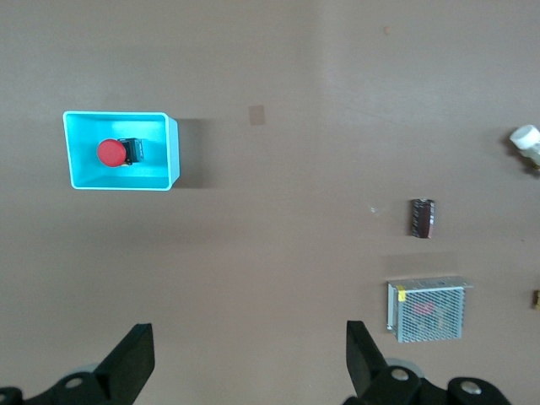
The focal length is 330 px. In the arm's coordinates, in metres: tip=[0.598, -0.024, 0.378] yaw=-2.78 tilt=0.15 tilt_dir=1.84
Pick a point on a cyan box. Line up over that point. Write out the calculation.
Cyan box: pixel (172, 151)
Spot straight below the gripper: (269, 189)
Gap right in the picture ≈ -0.137 m
Gap up in the picture ≈ 0.069 m
Picture right, in the arm's axes = (cos(yaw), sin(yaw)) = (cos(-2.78), sin(-2.78)) = (-0.935, -0.354)
Picture up, in the arm's axes = (-sin(yaw), cos(yaw)) = (0.354, -0.935)
Move = gap right · picture right + gap up · picture up = -0.137 · (-0.935, -0.354) + 0.069 · (0.354, -0.935) = (0.153, -0.016) m
Target = tip + move = (0.598, -0.024) + (0.153, -0.016) = (0.751, -0.040) m
Length of the move = √(0.153² + (-0.016)²) = 0.154 m
Lined up before the move (within 0.02 m)? 0.154 ≥ 0.02, so no
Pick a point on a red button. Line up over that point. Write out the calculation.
Red button: pixel (111, 153)
Spot straight below the gripper: (269, 189)
Gap right in the picture ≈ -0.213 m
Gap up in the picture ≈ 0.071 m
Picture right, in the arm's axes = (cos(yaw), sin(yaw)) = (cos(-2.78), sin(-2.78)) = (-0.935, -0.354)
Picture up, in the arm's axes = (-sin(yaw), cos(yaw)) = (0.354, -0.935)
Move = gap right · picture right + gap up · picture up = -0.213 · (-0.935, -0.354) + 0.071 · (0.354, -0.935) = (0.224, 0.009) m
Target = tip + move = (0.598, -0.024) + (0.224, 0.009) = (0.822, -0.015) m
Length of the move = √(0.224² + 0.009²) = 0.224 m
Lined up before the move (within 0.02 m)? 0.224 ≥ 0.02, so no
